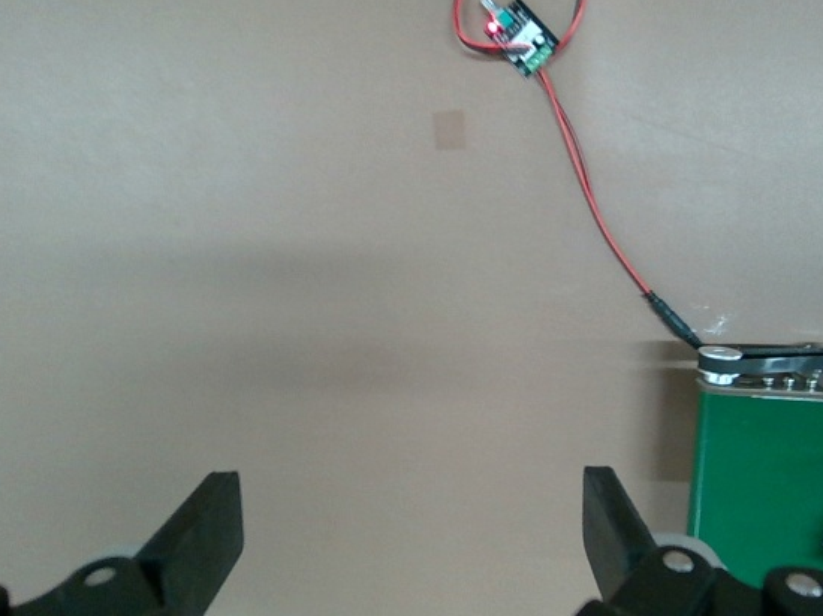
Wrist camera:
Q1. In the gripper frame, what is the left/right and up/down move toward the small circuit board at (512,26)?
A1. 2.1 inches right / 8.4 inches up

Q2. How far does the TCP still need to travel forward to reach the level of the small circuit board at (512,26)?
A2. 11.2 inches

